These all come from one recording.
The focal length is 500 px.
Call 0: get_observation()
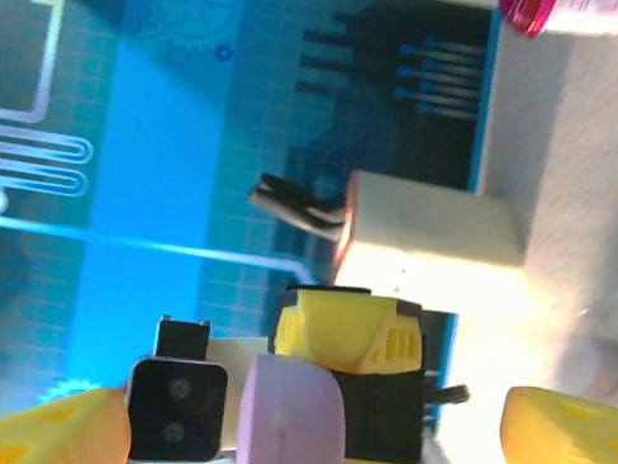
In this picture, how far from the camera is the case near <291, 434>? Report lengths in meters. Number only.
0.118

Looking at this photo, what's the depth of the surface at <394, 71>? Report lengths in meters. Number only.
0.820

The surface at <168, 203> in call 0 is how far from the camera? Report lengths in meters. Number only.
0.803

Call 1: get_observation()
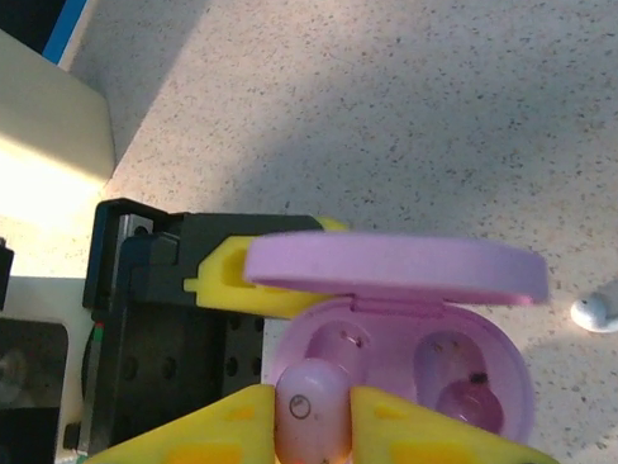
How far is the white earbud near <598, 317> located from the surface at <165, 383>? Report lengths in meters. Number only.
0.205

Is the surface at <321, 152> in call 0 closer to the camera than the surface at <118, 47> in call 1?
No

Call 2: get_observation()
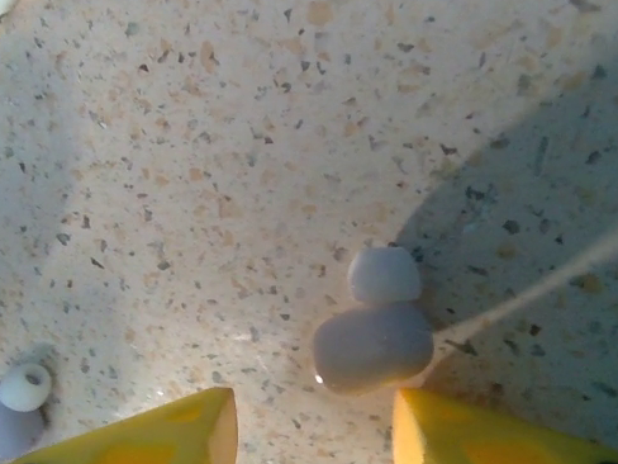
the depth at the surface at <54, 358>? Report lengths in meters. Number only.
0.134

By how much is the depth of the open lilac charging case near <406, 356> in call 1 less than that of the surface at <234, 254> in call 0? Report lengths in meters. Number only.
0.696

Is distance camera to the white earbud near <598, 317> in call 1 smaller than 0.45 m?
Yes

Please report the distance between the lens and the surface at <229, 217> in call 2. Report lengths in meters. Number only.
0.101

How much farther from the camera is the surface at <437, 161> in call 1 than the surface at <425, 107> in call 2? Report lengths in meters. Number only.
0.233

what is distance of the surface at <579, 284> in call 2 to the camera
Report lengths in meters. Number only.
0.076

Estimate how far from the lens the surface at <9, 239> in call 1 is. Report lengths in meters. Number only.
0.532

